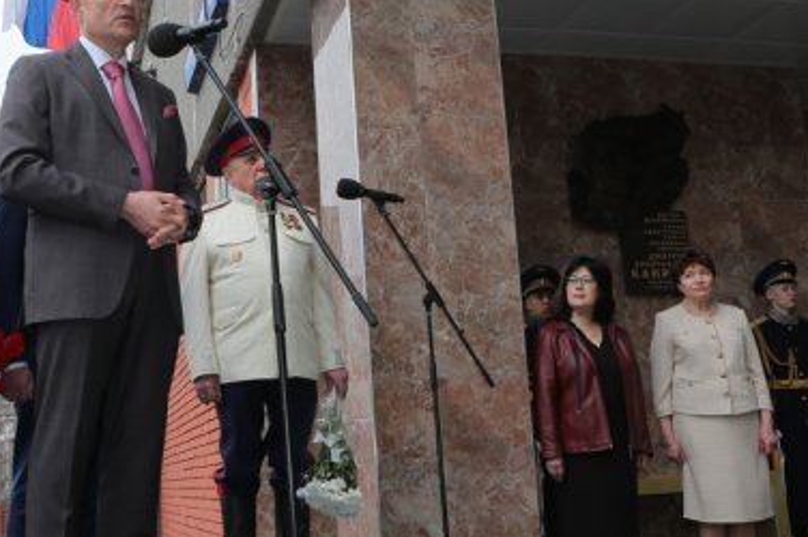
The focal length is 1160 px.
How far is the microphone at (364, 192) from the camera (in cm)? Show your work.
Edge pixels: (336, 187), (404, 198)
True size parallel to the image plane ≈ 25.7 cm
Size in the image = √((404 − 336)² + (198 − 187)²) = 69 px
Depth = focal length × true size ÷ size in the image = 1160 × 25.7 ÷ 69 = 432.1 cm
